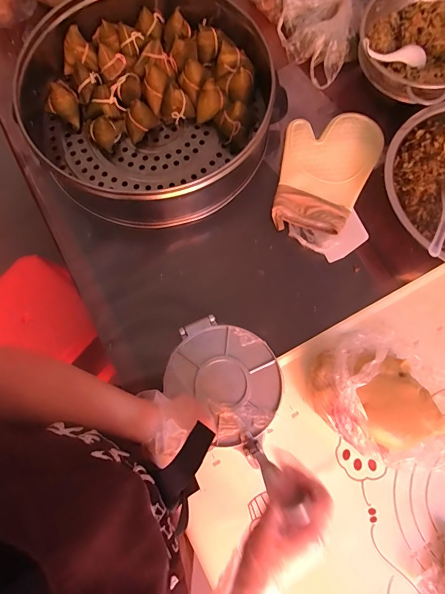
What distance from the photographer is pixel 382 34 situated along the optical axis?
27.81 inches

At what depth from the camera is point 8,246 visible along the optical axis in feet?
4.96

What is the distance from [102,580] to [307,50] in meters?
0.90

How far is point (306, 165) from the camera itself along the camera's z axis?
2.323 feet

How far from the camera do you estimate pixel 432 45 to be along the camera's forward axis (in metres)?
0.71

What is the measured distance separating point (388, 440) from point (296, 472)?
216 millimetres

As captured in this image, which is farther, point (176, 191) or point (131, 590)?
point (176, 191)

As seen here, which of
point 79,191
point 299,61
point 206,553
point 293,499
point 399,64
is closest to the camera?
point 293,499

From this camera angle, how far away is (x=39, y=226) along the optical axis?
1.51m

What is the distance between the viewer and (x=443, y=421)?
0.58 meters

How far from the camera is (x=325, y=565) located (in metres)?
0.57

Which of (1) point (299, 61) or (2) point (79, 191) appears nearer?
(2) point (79, 191)

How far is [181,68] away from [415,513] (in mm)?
921

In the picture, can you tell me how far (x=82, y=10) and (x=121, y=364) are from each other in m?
0.68

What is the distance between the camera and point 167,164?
0.73 meters

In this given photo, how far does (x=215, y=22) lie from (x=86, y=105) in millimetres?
317

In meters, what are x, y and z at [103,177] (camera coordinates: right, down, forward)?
(-0.232, -0.233, 0.718)

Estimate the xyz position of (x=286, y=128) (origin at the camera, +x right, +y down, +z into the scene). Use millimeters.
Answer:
(129, -342, 745)

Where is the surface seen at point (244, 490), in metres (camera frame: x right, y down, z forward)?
(0.035, 0.300, 0.572)

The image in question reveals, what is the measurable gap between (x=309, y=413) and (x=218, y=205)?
412 mm

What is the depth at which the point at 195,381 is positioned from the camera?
2.001 feet

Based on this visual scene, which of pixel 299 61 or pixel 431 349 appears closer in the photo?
pixel 431 349

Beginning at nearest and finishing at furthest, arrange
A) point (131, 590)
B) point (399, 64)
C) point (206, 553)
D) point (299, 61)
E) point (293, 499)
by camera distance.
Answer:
point (131, 590) < point (293, 499) < point (206, 553) < point (399, 64) < point (299, 61)
